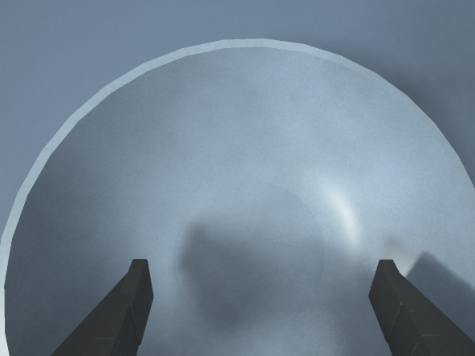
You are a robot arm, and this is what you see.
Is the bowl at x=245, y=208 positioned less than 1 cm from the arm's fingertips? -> No.
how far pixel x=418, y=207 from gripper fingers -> About 6.8 cm.
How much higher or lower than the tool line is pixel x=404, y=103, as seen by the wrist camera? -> 6.0 cm up.
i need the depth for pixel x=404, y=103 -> About 11.9 cm.
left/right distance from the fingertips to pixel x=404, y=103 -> 5.1 cm to the right.
